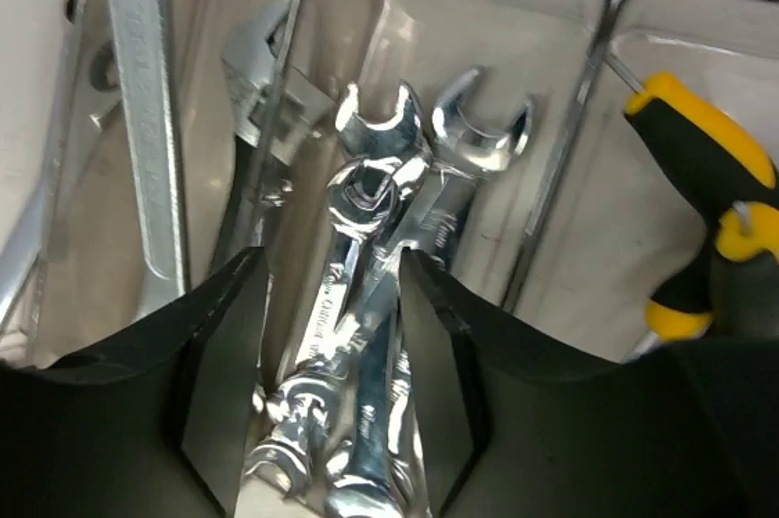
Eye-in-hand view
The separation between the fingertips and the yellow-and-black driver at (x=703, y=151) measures 9.8cm.
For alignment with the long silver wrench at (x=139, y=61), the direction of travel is left.
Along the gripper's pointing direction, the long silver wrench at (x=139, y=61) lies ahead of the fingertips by 6.8cm.
